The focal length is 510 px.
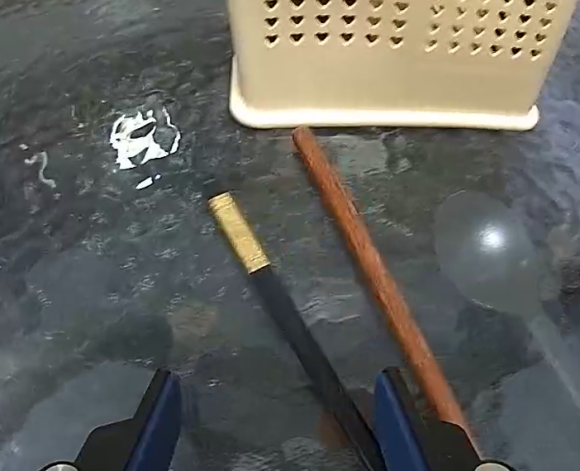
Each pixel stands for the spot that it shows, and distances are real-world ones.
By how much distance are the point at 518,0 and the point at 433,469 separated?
15.6 centimetres

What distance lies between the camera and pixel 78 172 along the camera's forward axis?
0.183 metres

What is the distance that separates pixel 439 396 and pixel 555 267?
69mm

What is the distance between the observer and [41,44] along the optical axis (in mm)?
254

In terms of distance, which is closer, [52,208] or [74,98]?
[52,208]

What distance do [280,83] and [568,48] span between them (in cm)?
19.9

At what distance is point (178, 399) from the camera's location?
0.113 meters

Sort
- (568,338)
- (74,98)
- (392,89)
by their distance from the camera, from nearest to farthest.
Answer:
(568,338) → (392,89) → (74,98)

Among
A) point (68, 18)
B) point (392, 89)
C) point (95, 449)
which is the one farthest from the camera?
point (68, 18)

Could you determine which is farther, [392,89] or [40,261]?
[392,89]

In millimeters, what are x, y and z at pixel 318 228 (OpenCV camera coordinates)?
(9, -2, 166)

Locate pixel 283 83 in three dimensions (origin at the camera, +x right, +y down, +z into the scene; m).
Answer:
(-0.002, -0.057, 0.183)

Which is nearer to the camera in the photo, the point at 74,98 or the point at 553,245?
the point at 553,245

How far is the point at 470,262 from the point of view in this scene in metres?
0.155

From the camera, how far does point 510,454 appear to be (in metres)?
0.116

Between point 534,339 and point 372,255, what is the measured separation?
5.6 centimetres

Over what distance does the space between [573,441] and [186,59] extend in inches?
8.85

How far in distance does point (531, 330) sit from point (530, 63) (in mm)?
105

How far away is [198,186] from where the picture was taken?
178 millimetres

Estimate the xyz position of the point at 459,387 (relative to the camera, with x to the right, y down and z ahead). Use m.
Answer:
(0.047, 0.041, 0.129)

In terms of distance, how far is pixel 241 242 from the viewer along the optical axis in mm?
160

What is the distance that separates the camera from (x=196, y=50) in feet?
0.785

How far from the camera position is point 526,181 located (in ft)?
0.599
